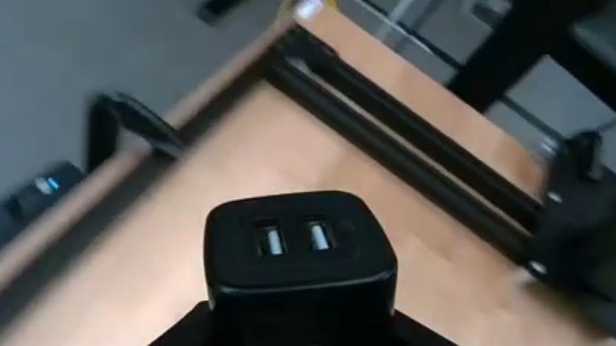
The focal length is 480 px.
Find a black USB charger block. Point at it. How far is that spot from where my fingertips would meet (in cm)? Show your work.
Where the fingertips would meet: at (293, 323), depth ≈ 11.0 cm
Black USB charger block: at (298, 255), depth ≈ 8.4 cm
Forward = object depth − fingertip depth = 8.4 − 11.0 = -2.6 cm
Right of the fingertips ≈ -0.1 cm
Down from the fingertips ≈ -1.6 cm
Straight-line distance = √(forward² + right² + down²) = √((-2.6)² + (-0.1)² + (-1.6)²) = 3.1 cm
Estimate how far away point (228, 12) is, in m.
1.830
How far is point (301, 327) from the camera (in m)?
0.084
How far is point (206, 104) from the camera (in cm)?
39.4
